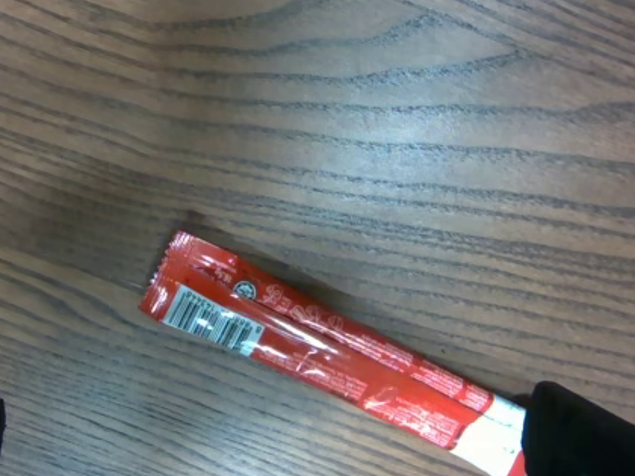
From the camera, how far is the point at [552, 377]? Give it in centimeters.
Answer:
The camera is 19.6 cm from the point at [552, 377].
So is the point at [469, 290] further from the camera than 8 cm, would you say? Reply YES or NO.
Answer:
YES.
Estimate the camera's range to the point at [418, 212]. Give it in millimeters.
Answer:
Somewhere near 177 mm.
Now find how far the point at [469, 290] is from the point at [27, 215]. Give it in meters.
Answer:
roughly 0.160 m
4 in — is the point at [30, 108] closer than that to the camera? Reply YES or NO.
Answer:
NO.
